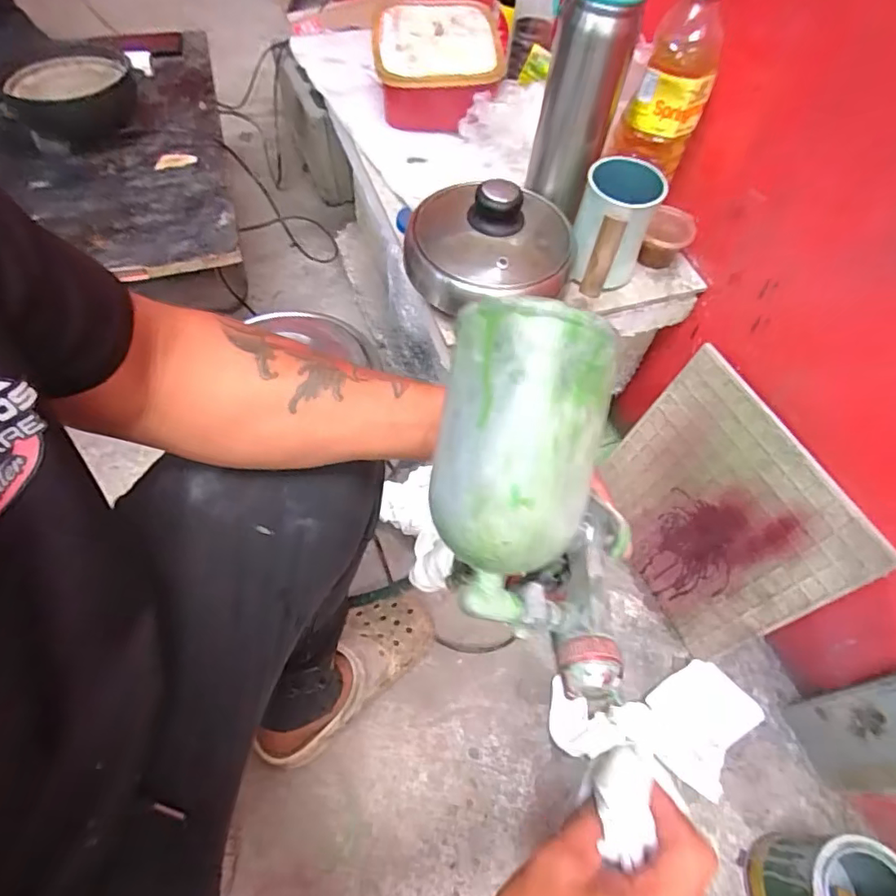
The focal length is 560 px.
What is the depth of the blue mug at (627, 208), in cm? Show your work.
Endpoints: (638, 158), (580, 293)
Actual size ≈ 16.0 cm
Size in the image = √((638 − 580)² + (293 − 158)²) = 147 px
Distance = focal length × actual size ÷ size in the image = 560 × 16.0 ÷ 147 = 61.0 cm
